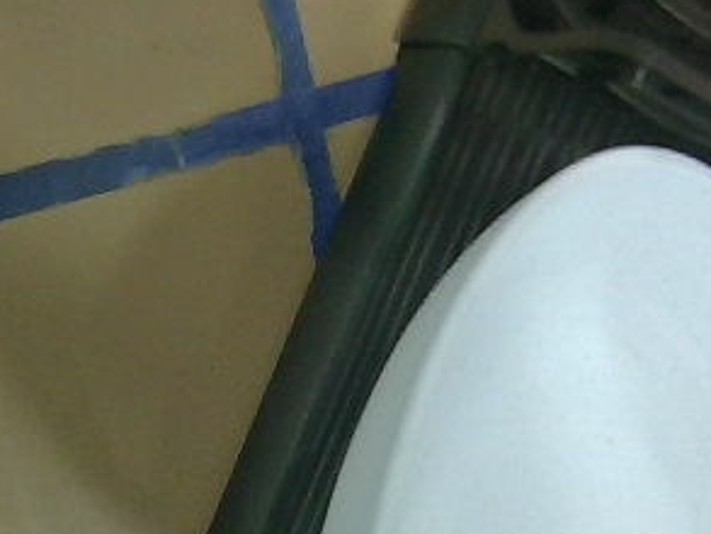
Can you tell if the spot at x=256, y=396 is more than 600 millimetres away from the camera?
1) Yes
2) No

2

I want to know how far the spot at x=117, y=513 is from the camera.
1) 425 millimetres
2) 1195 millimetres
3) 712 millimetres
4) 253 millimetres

4

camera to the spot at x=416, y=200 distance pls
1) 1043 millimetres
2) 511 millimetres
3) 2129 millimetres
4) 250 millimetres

4

